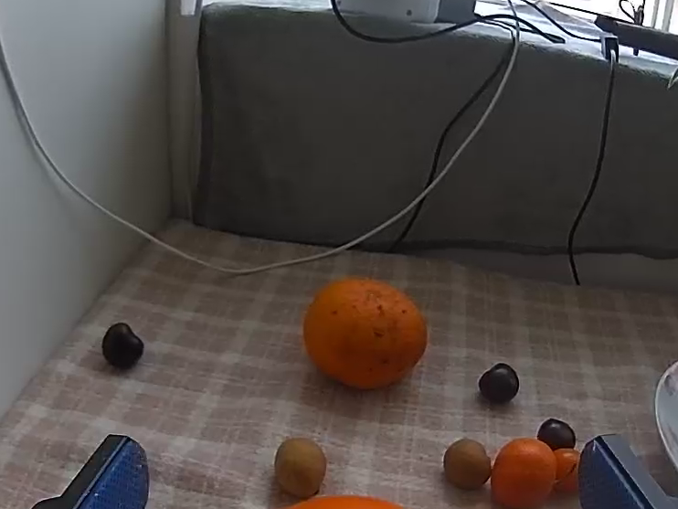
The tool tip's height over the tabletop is 13.5 cm.
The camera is 23.3 cm above the tabletop.
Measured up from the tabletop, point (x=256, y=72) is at 14.3 cm.
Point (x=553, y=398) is 0.0 cm above the tabletop.
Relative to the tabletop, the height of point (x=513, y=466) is 2.6 cm.
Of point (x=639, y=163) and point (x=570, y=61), point (x=639, y=163) is lower.
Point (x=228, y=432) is 0.0 cm above the tabletop.
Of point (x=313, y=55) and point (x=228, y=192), point (x=228, y=192) is lower.
